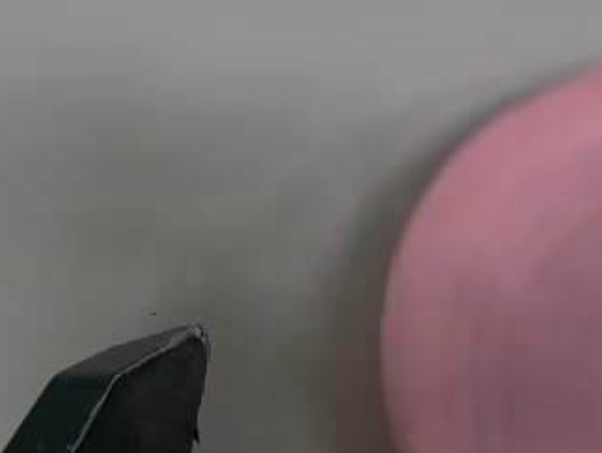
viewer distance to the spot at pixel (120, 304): 16.2 cm
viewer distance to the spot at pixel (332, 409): 14.5 cm
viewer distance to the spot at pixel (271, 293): 16.3 cm
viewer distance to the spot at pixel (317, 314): 15.9 cm
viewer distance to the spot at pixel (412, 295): 15.2 cm
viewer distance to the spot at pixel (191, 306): 16.2 cm
